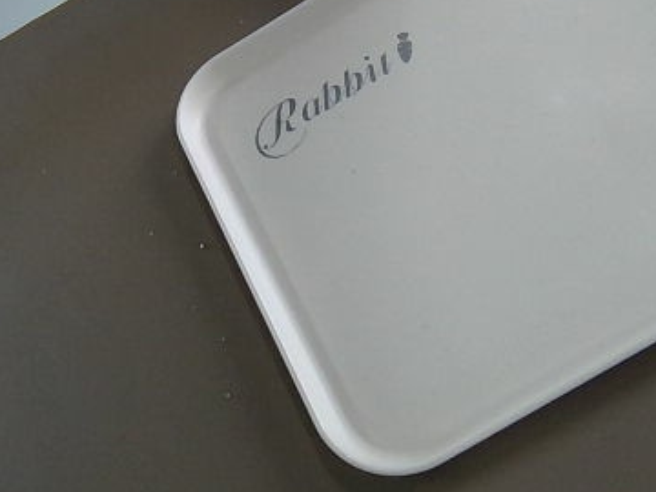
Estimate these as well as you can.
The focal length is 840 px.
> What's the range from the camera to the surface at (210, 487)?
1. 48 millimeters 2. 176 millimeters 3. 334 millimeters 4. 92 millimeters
3
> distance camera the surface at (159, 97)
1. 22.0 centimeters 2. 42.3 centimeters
2
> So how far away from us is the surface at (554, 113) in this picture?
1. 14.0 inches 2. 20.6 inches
1
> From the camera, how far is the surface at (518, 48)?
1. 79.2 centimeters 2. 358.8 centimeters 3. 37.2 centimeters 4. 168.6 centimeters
3
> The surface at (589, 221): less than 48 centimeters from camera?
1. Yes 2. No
1
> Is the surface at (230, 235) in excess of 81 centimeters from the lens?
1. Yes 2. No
2
